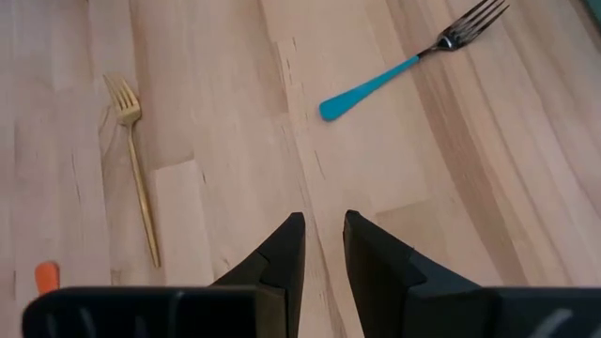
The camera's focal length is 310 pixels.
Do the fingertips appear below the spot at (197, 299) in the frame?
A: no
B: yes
A: no
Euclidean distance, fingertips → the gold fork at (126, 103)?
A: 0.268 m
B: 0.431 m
A: 0.268 m
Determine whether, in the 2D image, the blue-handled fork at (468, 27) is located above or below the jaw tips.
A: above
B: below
A: above
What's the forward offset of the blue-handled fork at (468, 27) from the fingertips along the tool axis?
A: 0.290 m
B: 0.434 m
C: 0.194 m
C: 0.194 m
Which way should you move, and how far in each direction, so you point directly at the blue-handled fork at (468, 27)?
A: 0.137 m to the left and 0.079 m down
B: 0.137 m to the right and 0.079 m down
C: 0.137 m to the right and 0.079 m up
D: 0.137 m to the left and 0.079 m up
C: 0.137 m to the right and 0.079 m up
